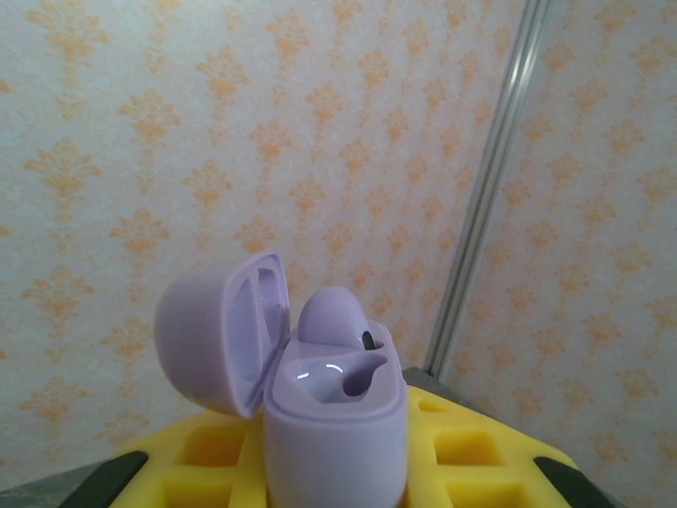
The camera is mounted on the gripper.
Question: How far from the camera would you say the case located at x=336, y=445 is? Reply in plain English.
Answer: Close to 0.051 m.

Question: Between the point at x=234, y=110 and the point at x=636, y=234, which is at greater depth? Reply in plain English.
Answer: The point at x=636, y=234, it's more distant.

Question: Is the point at x=450, y=451 farther from the camera than the point at x=652, y=107, or is it the other way around? Reply in plain English.
Answer: It would be the point at x=652, y=107.

Question: Which has more distance from the camera: the point at x=83, y=266 or the point at x=33, y=44? Reply in plain English.
Answer: The more distant is the point at x=83, y=266.

Question: Can you tell how far the point at x=110, y=130 is from the camera? Reply in plain English.
Answer: Approximately 0.399 m.

